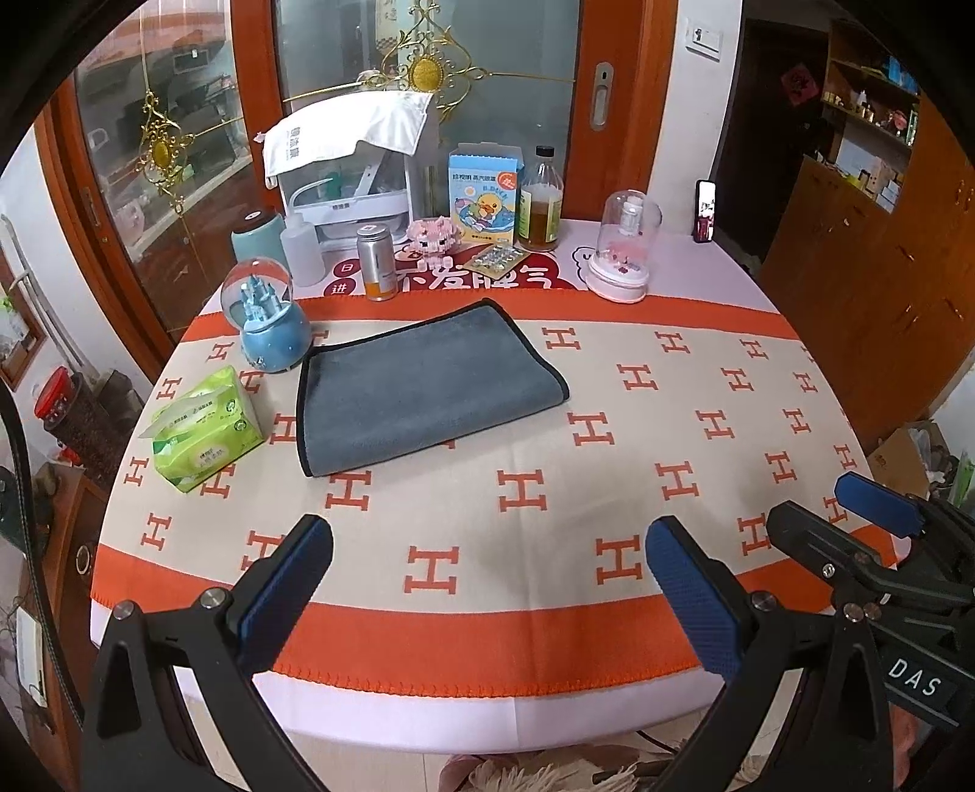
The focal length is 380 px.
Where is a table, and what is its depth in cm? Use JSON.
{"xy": [549, 689], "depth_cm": 24.8}
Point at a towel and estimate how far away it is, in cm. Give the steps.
Position in the image: (421, 390)
Endpoints: (296, 419), (537, 351)
Size in the image = √((537 - 296)² + (419 - 351)²) = 250 px
Real size ≈ 29.9 cm
Distance from the camera = focal length · real size / size in the image = 380 · 29.9 / 250 = 45.4 cm
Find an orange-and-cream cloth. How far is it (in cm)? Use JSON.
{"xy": [610, 378], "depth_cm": 45.7}
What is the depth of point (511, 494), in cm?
36.1
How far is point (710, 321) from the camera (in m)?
0.54
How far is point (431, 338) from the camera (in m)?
0.48
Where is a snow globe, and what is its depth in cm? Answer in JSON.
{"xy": [269, 323], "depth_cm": 40.3}
